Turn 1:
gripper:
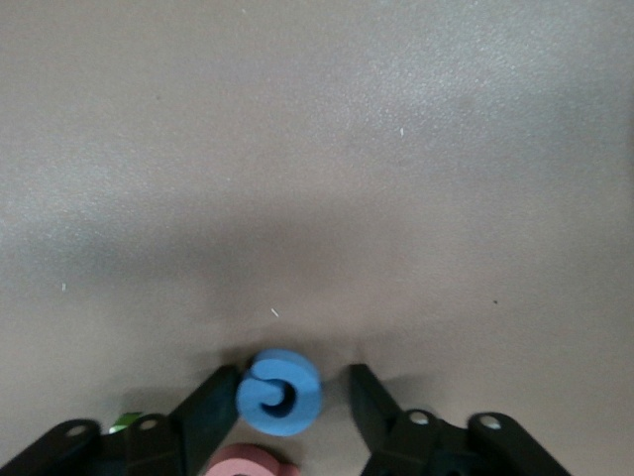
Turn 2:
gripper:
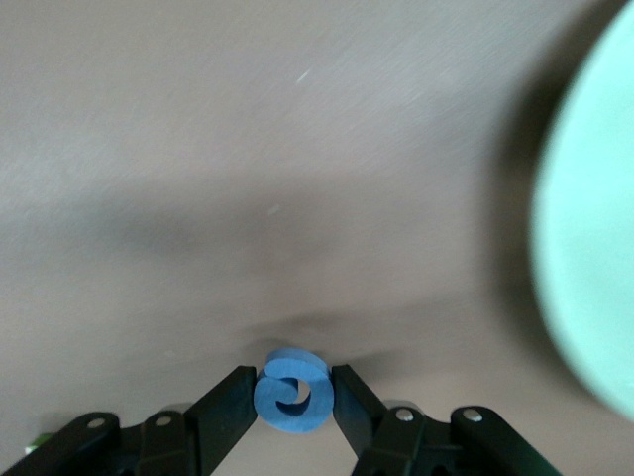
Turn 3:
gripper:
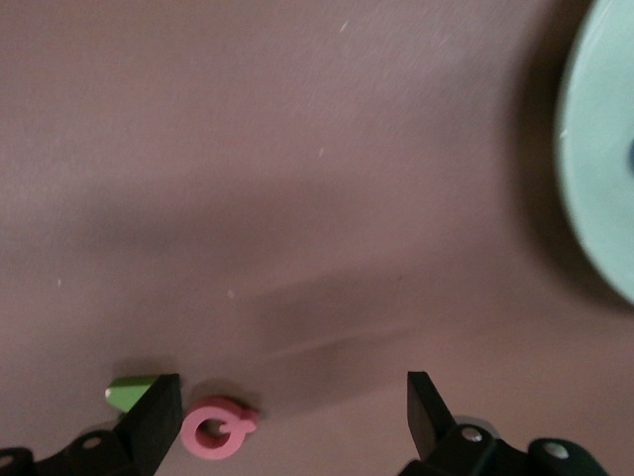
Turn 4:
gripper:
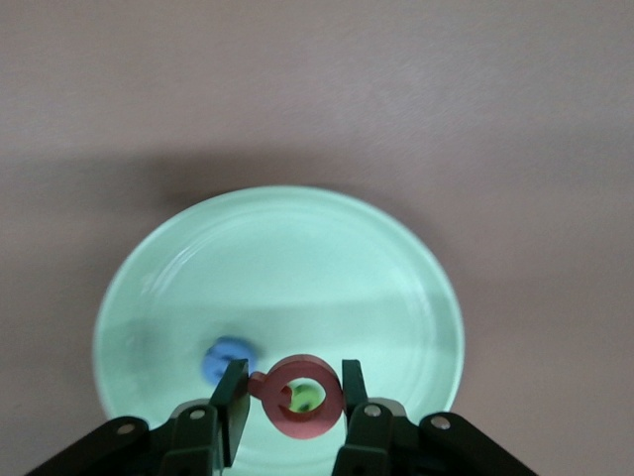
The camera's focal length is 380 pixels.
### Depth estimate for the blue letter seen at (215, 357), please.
22.0 centimetres

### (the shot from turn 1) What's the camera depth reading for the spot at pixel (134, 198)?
13.7 centimetres

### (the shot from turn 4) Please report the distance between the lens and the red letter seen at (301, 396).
15.7 centimetres

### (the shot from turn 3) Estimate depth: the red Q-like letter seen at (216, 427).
20.3 centimetres

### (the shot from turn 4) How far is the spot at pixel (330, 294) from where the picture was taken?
22.0 centimetres

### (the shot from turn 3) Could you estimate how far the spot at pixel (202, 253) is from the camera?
18.1 centimetres

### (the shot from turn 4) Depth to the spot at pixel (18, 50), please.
18.6 centimetres

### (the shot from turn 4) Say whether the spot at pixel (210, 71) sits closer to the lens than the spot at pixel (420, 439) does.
No

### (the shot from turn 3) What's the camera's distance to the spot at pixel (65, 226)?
17.4 centimetres

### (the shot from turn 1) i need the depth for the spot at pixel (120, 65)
12.9 centimetres

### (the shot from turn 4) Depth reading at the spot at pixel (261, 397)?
15.0 centimetres

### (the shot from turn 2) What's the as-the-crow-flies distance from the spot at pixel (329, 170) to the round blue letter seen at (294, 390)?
8.5 centimetres

